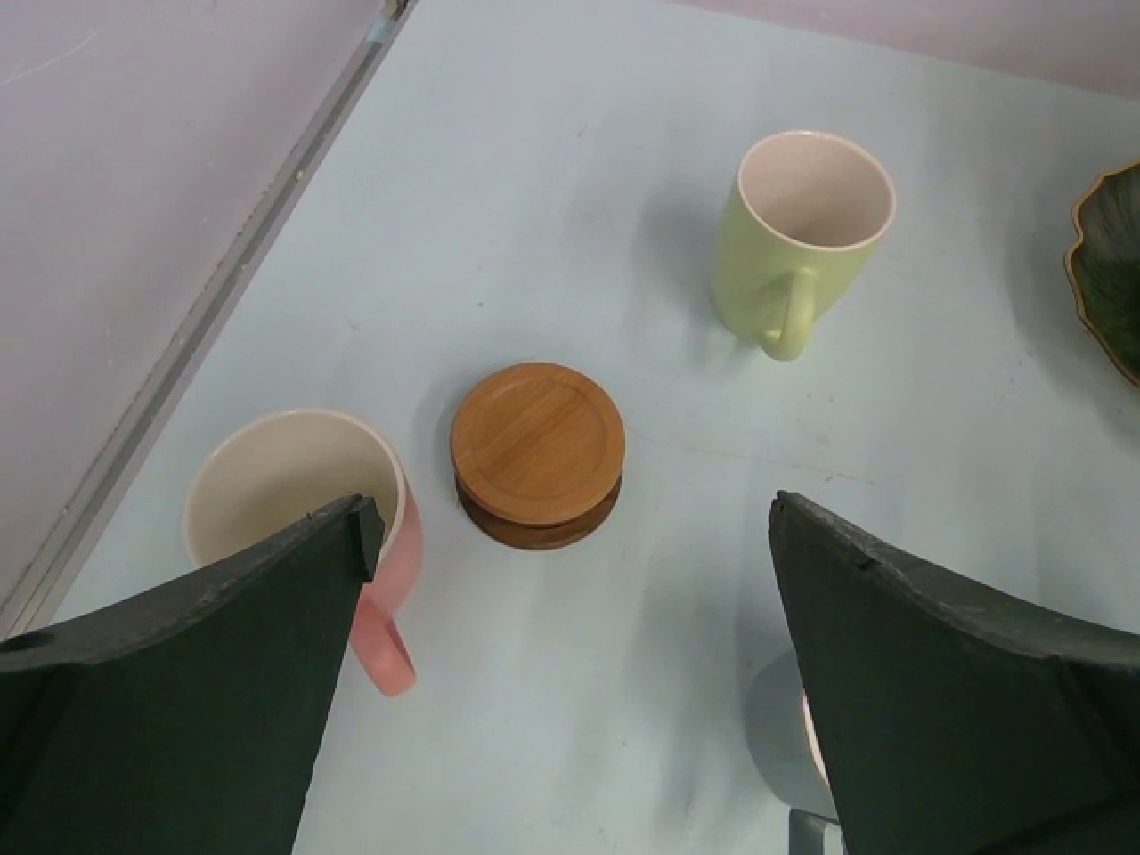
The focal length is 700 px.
**Question:** Hey, can you tell me if the yellow-green mug seen at column 809, row 212 is narrower than 10 centimeters? (yes/no)
**Answer:** yes

**Question:** Going by the photo, to move the pink mug seen at column 287, row 464 to where the yellow-green mug seen at column 809, row 212 is, would you go right or left?
**Answer:** right

**Question:** Picture-wise, does getting the pink mug seen at column 287, row 464 to the yellow-green mug seen at column 809, row 212 require moving it down or up?
**Answer:** up

